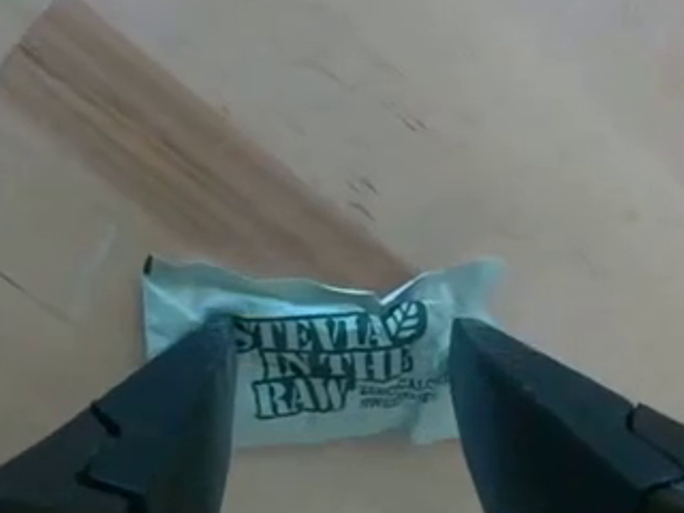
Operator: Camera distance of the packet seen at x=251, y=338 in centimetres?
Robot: 10.7 cm, roughly.
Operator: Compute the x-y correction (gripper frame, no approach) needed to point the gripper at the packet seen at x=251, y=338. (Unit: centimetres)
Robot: You'd go 1.6 cm to the left and 0.4 cm up.
